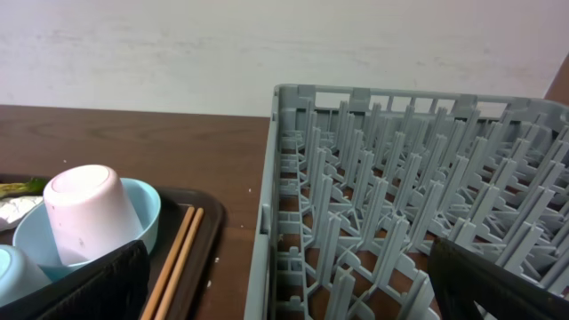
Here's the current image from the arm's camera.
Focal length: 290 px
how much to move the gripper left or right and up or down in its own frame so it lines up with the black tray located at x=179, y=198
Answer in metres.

0.133 m left, then 0.128 m down

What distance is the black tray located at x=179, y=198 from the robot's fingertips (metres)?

0.303 m

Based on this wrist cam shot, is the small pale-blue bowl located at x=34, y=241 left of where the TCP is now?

yep

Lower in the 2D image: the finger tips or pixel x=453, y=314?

pixel x=453, y=314

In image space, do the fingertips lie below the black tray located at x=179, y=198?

yep

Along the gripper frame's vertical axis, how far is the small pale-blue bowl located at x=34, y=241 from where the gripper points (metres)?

0.102 m down

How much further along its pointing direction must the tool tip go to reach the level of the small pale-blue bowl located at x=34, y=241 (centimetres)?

12.8 cm

